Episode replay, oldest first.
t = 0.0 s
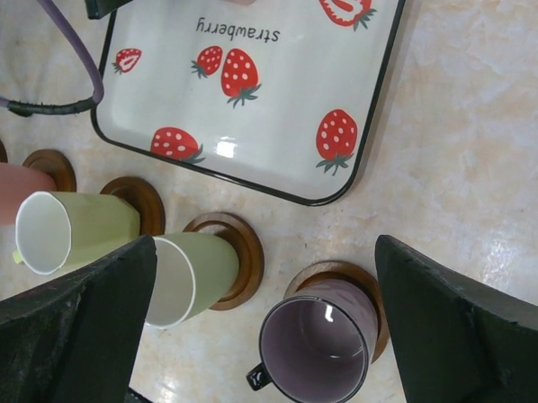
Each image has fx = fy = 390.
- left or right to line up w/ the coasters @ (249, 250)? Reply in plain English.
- Compared with the jaws, the coasters @ (249, 250) is off to the left.
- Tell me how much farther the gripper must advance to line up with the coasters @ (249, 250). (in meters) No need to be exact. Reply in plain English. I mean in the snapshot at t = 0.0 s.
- Only counting the approach direction, the coasters @ (249, 250) is forward of the fingertip plane by 0.14 meters.
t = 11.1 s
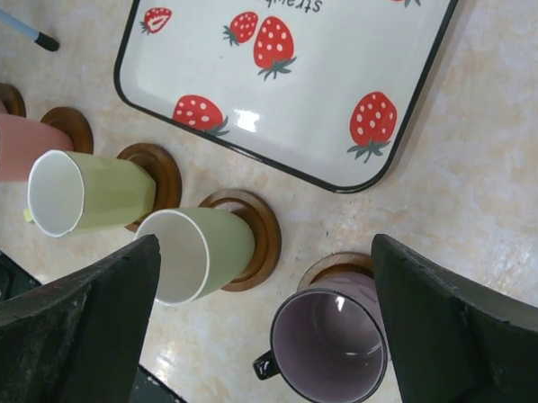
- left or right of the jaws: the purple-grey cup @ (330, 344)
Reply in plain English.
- To grasp the purple-grey cup @ (330, 344), the jaws have to slide right.
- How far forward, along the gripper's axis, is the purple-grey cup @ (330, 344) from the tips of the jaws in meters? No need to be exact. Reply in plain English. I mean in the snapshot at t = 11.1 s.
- In the gripper's forward direction, the gap from the tips to the purple-grey cup @ (330, 344) measures 0.04 meters.
